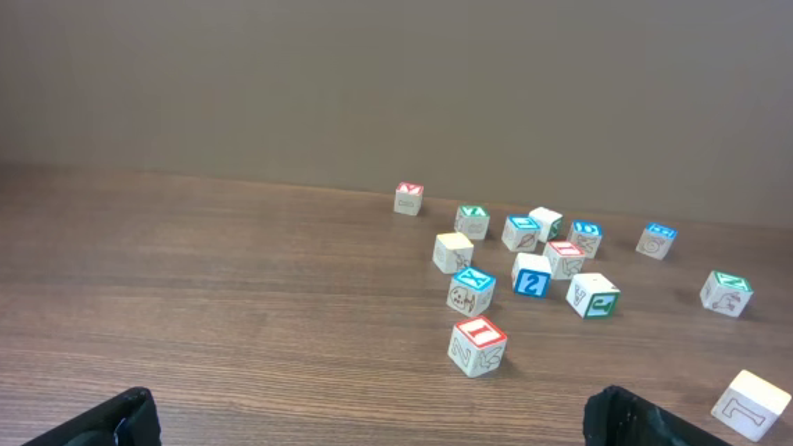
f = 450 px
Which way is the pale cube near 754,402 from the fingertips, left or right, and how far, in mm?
Right by 257 millimeters.
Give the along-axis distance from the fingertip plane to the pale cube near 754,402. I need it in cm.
15.9 centimeters.
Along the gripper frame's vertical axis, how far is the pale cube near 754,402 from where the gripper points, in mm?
Down by 154 millimeters.
